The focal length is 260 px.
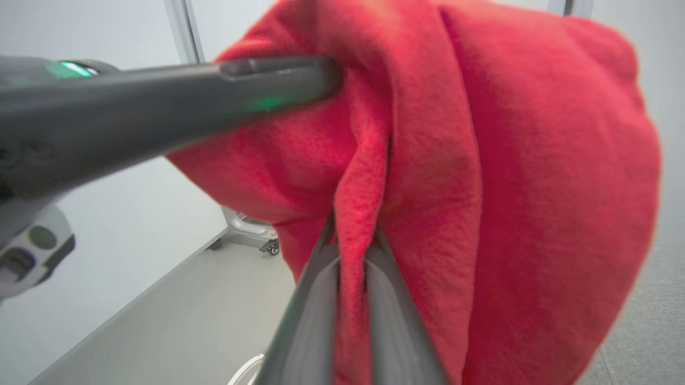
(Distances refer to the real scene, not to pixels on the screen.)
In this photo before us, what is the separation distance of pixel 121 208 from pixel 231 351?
446 mm

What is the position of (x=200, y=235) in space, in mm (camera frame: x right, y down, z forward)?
(-466, 146, 866)

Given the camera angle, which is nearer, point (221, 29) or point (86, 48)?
point (86, 48)

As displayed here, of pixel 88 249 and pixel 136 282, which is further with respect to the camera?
pixel 136 282

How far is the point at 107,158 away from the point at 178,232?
33.59 inches

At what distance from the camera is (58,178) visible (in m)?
0.062

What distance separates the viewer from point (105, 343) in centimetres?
67.6

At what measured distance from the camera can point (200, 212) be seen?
0.857 meters

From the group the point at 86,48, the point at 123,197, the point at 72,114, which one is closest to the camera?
the point at 72,114

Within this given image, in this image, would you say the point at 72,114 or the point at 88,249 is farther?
the point at 88,249

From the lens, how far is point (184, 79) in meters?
0.067

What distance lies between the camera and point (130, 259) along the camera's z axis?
2.190ft

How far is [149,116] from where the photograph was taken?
0.066m

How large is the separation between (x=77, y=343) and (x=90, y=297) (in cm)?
10.6

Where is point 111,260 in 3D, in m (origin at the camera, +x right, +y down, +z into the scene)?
(-0.564, 0.170, 0.625)

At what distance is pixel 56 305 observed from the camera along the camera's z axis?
0.528 meters

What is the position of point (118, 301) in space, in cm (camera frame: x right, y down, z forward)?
(-56.5, 28.2, 64.3)

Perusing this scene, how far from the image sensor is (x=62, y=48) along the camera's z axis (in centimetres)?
50.0

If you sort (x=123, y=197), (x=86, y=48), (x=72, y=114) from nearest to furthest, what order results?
(x=72, y=114)
(x=86, y=48)
(x=123, y=197)

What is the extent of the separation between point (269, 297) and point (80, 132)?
800mm

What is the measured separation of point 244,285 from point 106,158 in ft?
2.808

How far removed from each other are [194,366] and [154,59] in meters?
0.780

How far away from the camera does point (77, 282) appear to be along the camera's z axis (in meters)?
0.562
